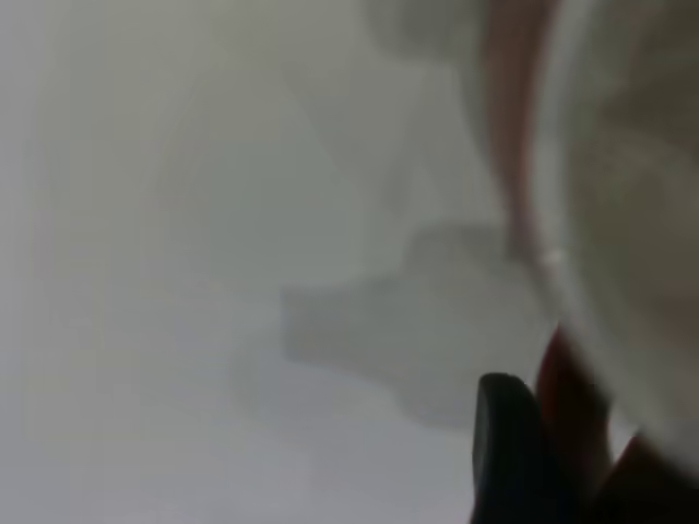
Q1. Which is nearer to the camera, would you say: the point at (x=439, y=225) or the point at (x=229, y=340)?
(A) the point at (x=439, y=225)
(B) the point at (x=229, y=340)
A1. A

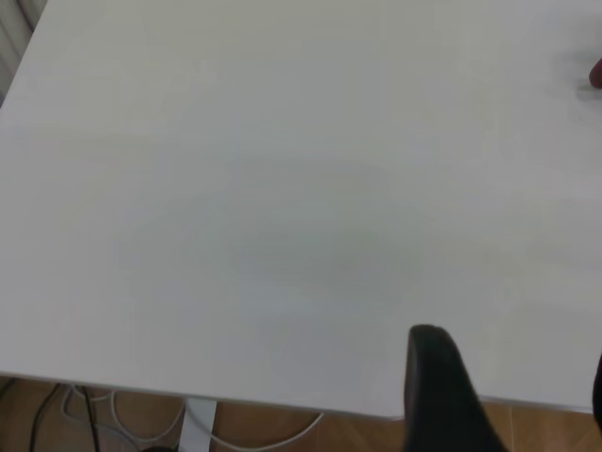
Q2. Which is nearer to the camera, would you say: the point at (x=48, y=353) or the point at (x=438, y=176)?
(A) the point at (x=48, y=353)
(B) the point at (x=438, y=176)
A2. A

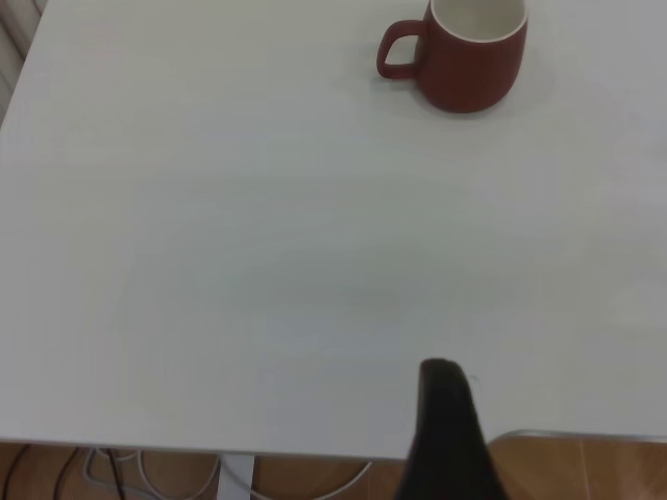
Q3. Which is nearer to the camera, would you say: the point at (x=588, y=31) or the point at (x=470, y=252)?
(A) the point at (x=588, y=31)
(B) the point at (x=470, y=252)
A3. B

